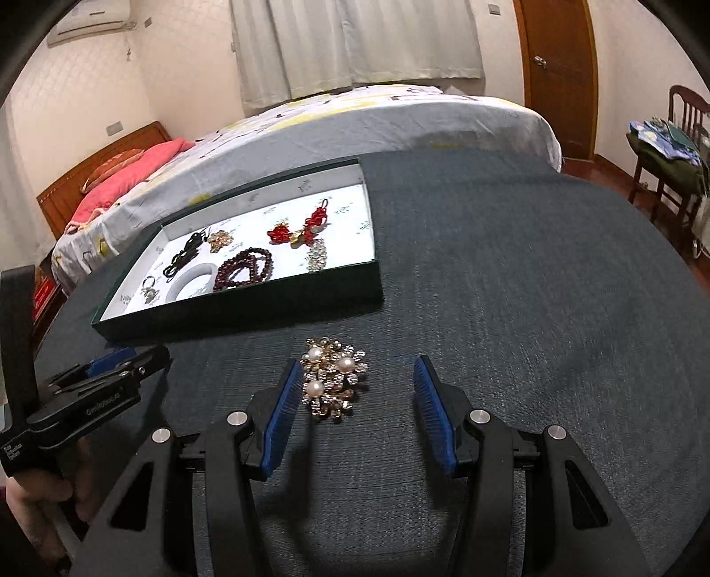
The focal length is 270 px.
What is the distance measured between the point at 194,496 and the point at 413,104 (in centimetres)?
61.6

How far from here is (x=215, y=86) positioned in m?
1.352

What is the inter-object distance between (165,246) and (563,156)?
8.609 ft

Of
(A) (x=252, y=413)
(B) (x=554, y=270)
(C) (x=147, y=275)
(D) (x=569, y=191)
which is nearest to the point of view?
(A) (x=252, y=413)

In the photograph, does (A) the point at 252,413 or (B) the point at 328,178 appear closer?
(A) the point at 252,413

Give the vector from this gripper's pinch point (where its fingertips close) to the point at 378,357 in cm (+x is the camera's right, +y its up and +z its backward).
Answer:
(1.0, 0.2, -2.6)

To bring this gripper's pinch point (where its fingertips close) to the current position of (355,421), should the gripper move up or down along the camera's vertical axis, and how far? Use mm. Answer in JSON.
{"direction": "down", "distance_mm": 27}

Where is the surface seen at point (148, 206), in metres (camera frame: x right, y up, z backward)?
(-0.602, 0.261, -0.573)

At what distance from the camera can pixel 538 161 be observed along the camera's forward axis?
0.362 metres

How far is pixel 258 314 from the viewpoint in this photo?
186 millimetres

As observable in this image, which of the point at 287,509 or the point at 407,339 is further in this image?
the point at 407,339

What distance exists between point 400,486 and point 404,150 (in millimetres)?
510

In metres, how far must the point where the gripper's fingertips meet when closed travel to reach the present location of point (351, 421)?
0.028

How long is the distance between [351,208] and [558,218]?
22.1cm

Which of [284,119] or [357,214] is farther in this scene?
[284,119]

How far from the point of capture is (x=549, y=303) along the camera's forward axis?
0.498 feet

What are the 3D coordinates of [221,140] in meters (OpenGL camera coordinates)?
(-0.546, 0.625, -0.846)

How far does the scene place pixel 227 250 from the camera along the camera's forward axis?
28.0 centimetres

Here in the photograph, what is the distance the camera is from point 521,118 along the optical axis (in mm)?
395

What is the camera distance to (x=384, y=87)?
3.917 feet

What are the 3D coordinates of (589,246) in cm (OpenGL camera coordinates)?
(21.1, 4.7, -17.8)

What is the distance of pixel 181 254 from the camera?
29.0 centimetres

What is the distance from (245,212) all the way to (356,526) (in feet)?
1.203

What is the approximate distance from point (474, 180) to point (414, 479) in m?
0.315

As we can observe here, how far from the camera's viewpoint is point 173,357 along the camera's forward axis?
0.185 m

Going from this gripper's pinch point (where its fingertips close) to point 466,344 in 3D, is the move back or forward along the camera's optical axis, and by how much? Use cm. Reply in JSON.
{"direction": "forward", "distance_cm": 1.9}

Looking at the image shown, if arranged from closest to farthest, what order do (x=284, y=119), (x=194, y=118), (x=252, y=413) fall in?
(x=252, y=413) → (x=284, y=119) → (x=194, y=118)
